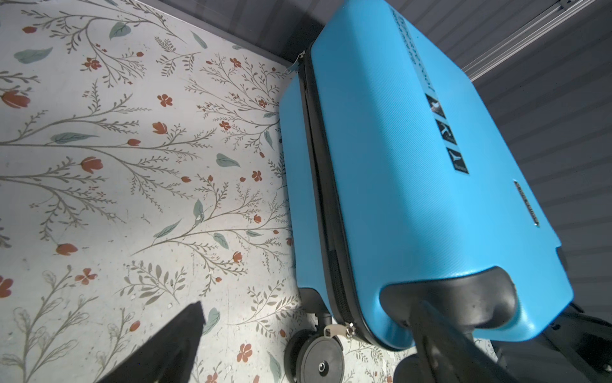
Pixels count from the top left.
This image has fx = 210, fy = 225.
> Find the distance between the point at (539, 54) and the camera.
approx. 21.7 inches
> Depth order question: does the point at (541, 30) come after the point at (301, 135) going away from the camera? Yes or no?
yes
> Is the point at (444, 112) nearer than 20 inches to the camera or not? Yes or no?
yes
